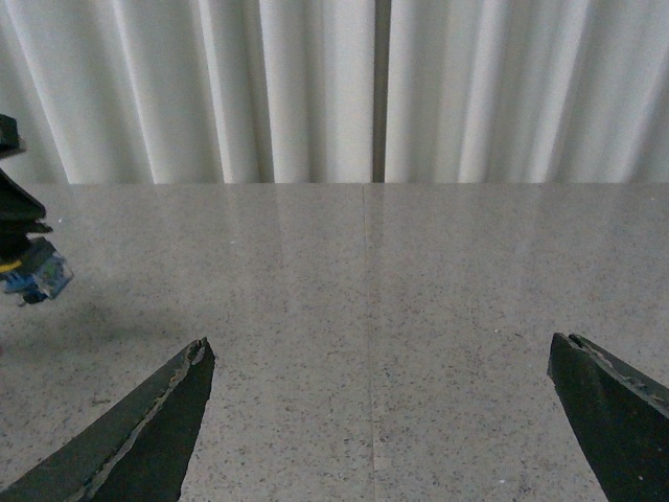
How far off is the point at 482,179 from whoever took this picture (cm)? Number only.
66.2
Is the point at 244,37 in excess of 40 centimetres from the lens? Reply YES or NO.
YES
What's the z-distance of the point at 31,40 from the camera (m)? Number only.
0.558
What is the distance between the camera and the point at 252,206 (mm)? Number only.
578
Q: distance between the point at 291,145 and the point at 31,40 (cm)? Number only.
37.3
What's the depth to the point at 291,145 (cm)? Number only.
64.5
